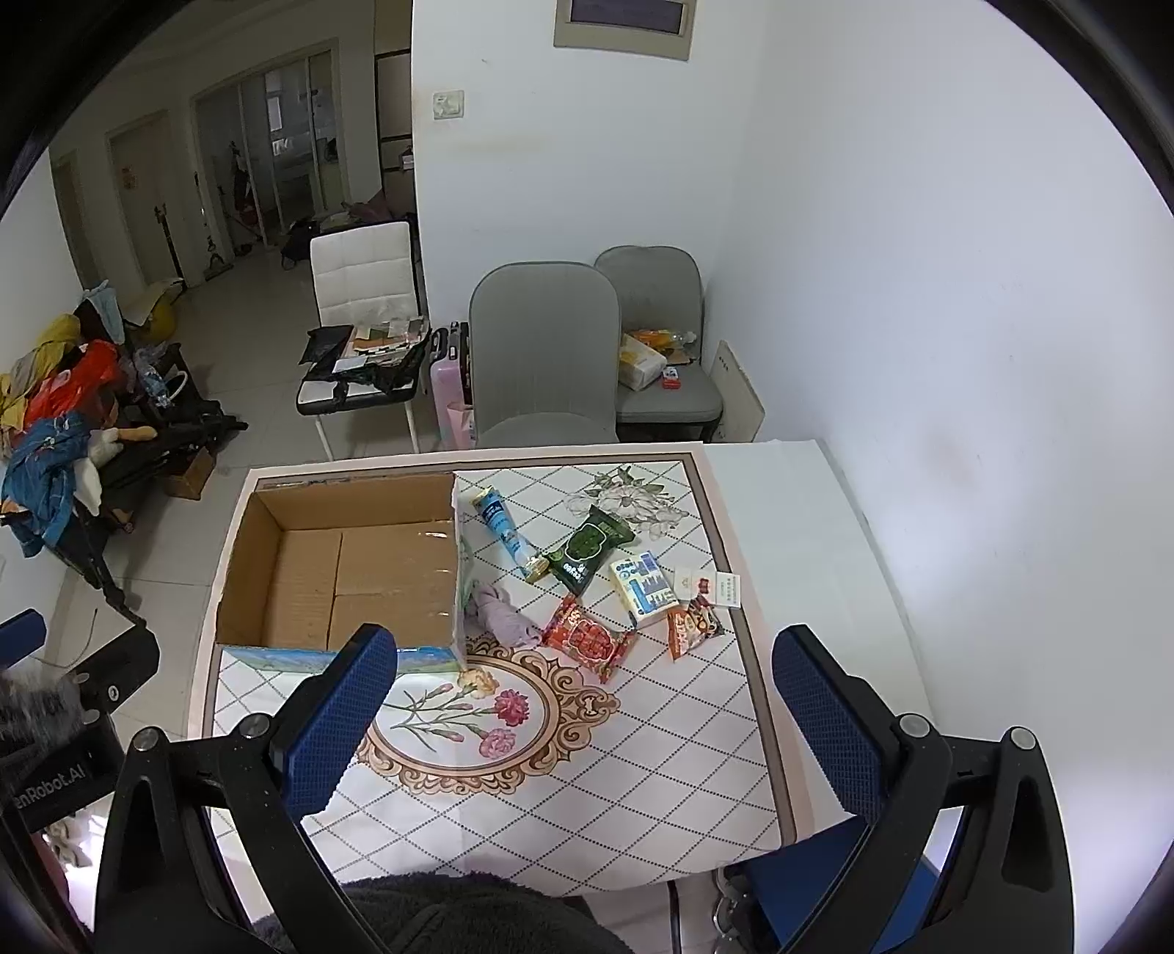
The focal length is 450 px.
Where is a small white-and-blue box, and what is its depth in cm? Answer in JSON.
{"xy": [646, 587], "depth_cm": 60.5}
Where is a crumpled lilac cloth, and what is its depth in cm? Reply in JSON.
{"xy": [503, 613], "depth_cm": 57.0}
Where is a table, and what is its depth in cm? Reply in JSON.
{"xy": [660, 748], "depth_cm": 51.1}
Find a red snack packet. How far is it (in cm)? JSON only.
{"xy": [587, 638], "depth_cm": 57.5}
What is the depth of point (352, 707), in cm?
8.7
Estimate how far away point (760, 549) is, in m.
0.708
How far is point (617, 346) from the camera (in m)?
1.140
